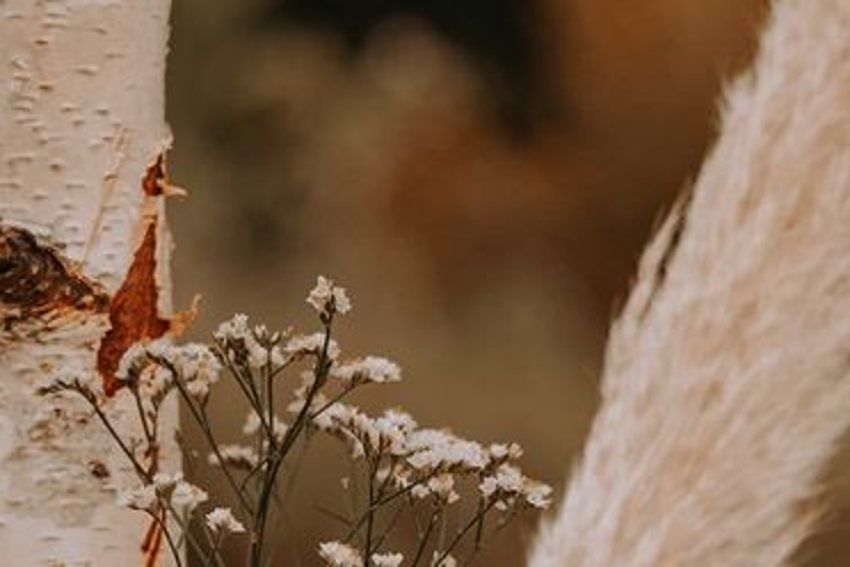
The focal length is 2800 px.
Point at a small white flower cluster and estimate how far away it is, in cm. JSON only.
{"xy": [432, 458], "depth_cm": 78.0}
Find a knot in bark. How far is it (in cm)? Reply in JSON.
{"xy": [12, 282], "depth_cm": 83.8}
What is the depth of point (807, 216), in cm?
96.6
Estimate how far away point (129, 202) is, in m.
0.852
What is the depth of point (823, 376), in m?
0.965
